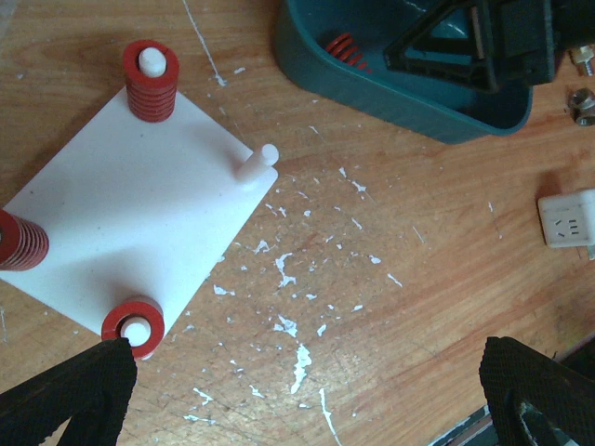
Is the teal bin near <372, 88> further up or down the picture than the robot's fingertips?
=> up
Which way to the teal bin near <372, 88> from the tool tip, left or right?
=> right
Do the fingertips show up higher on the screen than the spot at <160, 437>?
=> yes
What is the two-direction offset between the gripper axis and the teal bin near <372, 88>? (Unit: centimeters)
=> 4.9 right; 4.8 up
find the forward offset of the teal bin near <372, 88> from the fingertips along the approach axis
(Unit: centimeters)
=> 22.2
